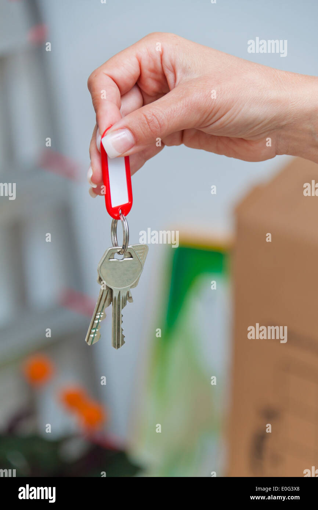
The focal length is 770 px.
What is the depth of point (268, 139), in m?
0.483
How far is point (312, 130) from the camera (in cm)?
46.8
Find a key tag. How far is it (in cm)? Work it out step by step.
Location: (116, 182)
Opposite edges: (107, 127), (120, 218)
Apparent size = √((120 − 107)² + (218 − 127)²) = 92 px
Real size ≈ 5.0 cm
Distance from the camera = focal length × real size / apparent size = 770 × 5.0 / 92 = 41.8 cm
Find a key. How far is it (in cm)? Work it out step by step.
Location: (121, 282)
Opposite edges: (114, 346), (129, 246)
Apparent size = √((129 − 114)² + (346 − 246)²) = 101 px
Real size ≈ 5.5 cm
Distance from the camera = focal length × real size / apparent size = 770 × 5.5 / 101 = 41.9 cm
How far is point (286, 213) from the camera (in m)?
0.580
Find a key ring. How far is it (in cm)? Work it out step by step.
Location: (124, 233)
Opposite edges: (119, 212), (121, 254)
Apparent size = √((121 − 119)² + (254 − 212)²) = 42 px
Real size ≈ 2.2 cm
Distance from the camera = focal length × real size / apparent size = 770 × 2.2 / 42 = 40.3 cm
